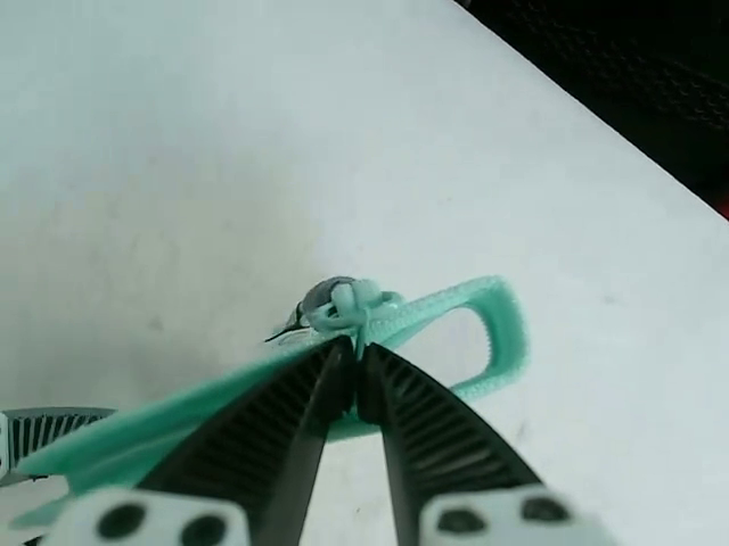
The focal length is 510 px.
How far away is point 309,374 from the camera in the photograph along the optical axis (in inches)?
4.74

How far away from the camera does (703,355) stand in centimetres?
36.9

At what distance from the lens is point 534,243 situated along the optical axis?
0.356m

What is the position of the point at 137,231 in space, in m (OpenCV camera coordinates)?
(-0.143, -0.025, 0.308)

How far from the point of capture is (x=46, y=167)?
0.304 metres

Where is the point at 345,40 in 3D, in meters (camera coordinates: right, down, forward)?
(-0.021, -0.161, 0.355)

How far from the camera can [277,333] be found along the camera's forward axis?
313 mm

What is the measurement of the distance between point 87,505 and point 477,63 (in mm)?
369

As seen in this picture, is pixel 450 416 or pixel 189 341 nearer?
pixel 450 416

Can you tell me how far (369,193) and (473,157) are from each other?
0.262 feet

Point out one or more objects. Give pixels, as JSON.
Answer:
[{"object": "knotted mint cord", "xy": [350, 308]}]

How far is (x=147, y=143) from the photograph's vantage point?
31.8cm

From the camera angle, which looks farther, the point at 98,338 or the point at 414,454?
the point at 98,338

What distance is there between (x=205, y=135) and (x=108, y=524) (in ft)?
0.952

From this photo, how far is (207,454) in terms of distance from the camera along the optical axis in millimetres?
90

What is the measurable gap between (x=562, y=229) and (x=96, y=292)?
0.993 ft

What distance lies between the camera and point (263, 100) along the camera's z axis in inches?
13.26

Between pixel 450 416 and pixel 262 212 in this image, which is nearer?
pixel 450 416
